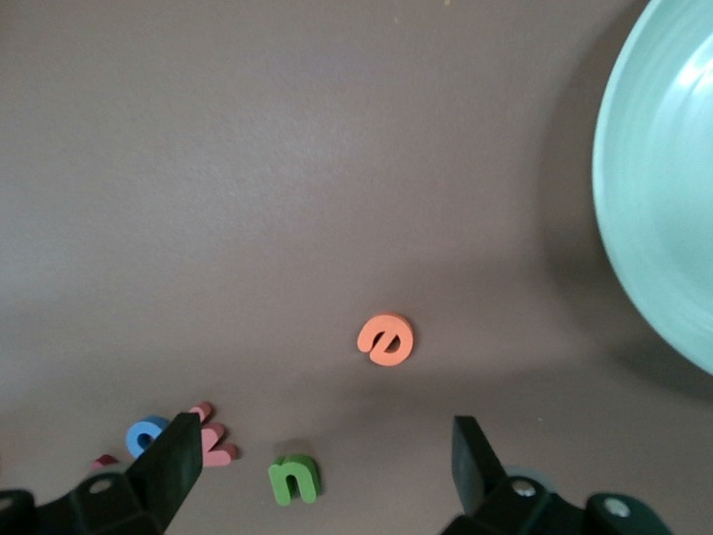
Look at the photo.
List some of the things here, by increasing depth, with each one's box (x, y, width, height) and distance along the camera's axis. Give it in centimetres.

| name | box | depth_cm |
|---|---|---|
| turquoise bowl | [593, 0, 120, 373] | 18.0 |
| orange letter | [358, 313, 55, 54] | 21.6 |
| green letter n | [268, 455, 53, 51] | 22.7 |

